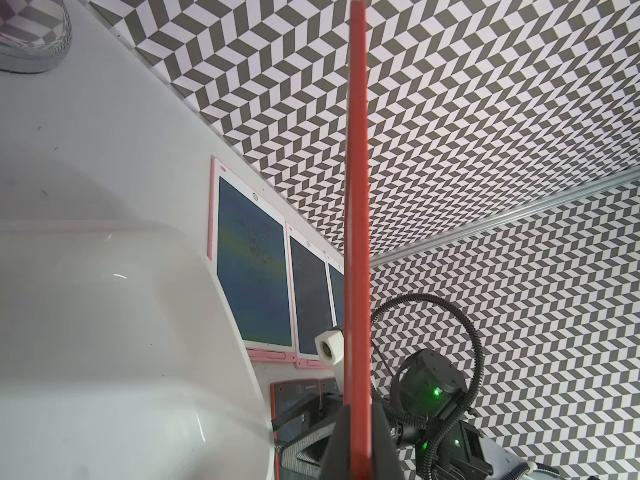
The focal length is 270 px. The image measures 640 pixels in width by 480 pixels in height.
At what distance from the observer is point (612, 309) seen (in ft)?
2.277

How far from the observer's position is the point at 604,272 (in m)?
0.720

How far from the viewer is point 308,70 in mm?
416

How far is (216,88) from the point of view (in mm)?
418

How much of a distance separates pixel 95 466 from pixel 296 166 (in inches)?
19.80

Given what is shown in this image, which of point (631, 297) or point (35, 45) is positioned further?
point (631, 297)

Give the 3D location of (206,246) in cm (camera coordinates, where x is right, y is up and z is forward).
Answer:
(-16.5, -1.0, 40.4)

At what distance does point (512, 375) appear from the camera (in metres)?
0.758

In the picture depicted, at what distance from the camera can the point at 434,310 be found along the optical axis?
0.900 meters

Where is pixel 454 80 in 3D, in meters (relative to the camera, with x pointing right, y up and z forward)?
(0.232, 0.257, 0.463)

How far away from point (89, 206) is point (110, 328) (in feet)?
0.373

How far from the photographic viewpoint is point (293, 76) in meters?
0.421

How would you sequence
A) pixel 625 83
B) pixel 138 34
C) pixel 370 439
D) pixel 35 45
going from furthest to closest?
pixel 625 83 > pixel 138 34 > pixel 35 45 > pixel 370 439

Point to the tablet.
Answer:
(357, 248)

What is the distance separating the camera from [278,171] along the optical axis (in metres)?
0.591

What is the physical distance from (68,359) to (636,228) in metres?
1.187

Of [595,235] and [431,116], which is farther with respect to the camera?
[595,235]

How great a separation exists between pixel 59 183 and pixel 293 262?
1.402 ft
